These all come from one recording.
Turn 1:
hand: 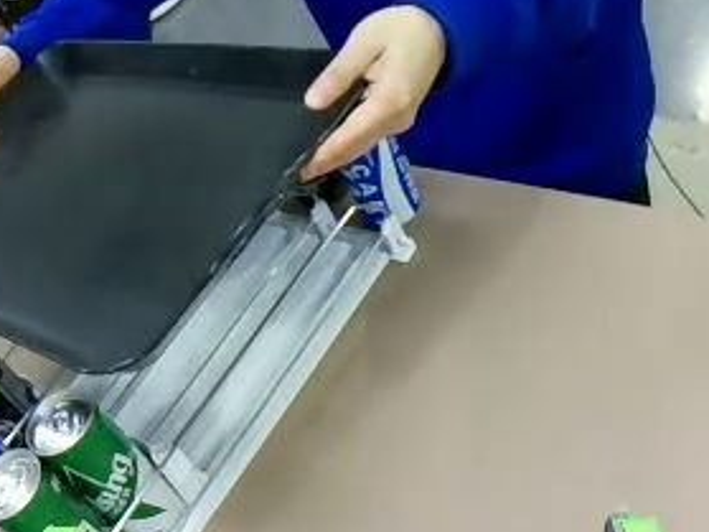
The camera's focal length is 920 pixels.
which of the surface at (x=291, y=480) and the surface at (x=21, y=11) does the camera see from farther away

the surface at (x=21, y=11)

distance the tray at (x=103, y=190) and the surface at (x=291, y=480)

0.249 m

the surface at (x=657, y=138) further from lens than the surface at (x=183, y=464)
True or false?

true

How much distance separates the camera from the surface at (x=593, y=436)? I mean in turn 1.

0.593 m

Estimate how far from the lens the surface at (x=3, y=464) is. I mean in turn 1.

0.560 m

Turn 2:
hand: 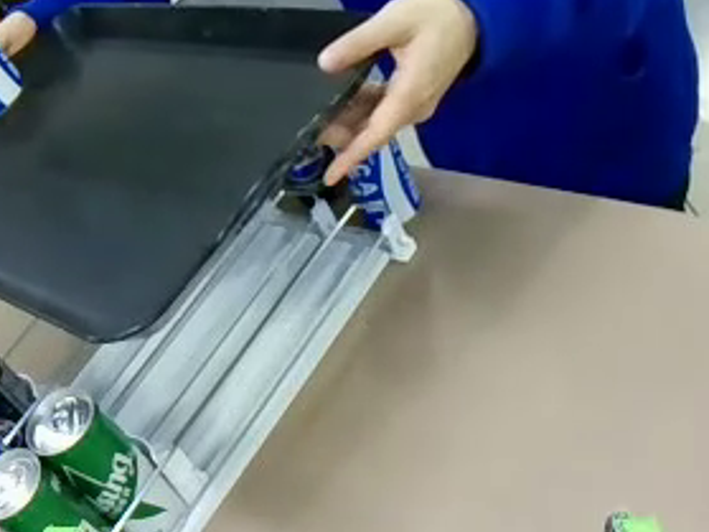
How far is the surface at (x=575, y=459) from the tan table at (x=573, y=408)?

0.040 m

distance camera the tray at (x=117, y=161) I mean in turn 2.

0.633 m

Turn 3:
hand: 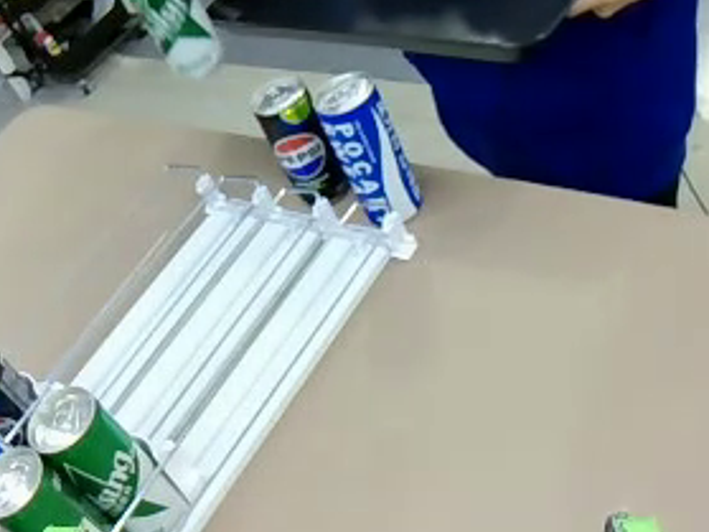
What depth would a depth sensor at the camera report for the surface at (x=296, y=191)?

0.862 m

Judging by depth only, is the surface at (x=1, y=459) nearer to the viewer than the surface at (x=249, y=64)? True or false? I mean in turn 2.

true

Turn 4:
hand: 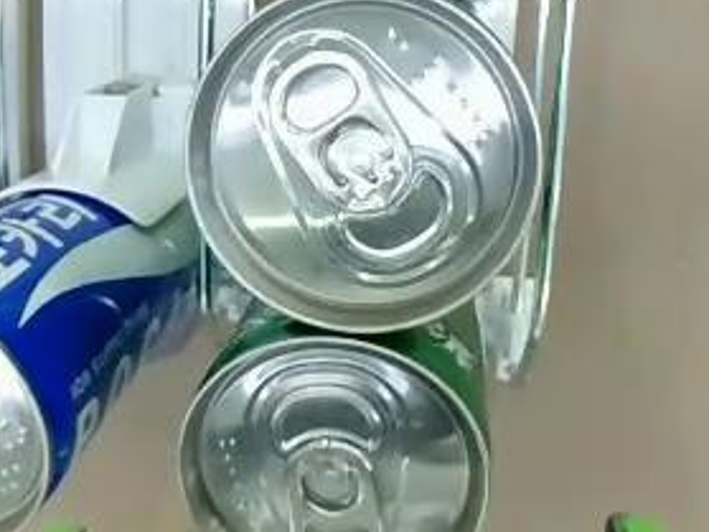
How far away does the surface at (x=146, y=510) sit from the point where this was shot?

0.324 m

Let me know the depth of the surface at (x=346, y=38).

0.126 m

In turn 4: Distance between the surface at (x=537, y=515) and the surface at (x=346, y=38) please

0.227 m

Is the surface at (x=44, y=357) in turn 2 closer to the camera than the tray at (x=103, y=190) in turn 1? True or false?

false

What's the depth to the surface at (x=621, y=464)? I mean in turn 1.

0.571 m

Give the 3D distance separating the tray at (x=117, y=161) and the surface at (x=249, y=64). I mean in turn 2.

0.119 m

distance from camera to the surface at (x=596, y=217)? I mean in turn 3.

0.715 m

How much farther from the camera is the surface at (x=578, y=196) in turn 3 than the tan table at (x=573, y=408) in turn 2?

0.121 m

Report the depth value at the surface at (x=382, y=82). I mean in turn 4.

0.127 m

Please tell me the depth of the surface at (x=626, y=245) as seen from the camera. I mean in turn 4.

0.275 m

